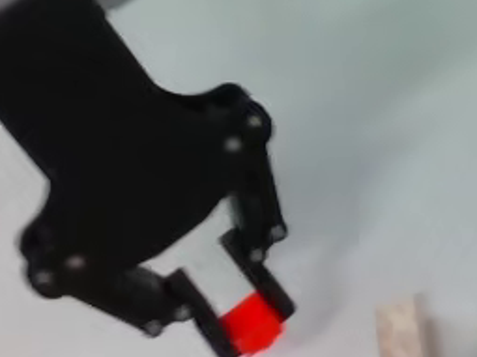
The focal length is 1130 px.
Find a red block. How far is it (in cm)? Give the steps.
Position in the image: (257, 320)
Edges: (232, 341), (274, 309)
Size in pixels = √((274 - 232)² + (341 - 309)²) = 53 px
Real size ≈ 1.8 cm
Depth = focal length · real size / size in pixels = 1130 · 1.8 / 53 = 38.4 cm
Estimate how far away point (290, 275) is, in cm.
43.9
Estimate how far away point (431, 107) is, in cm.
47.4
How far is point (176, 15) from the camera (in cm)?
60.0
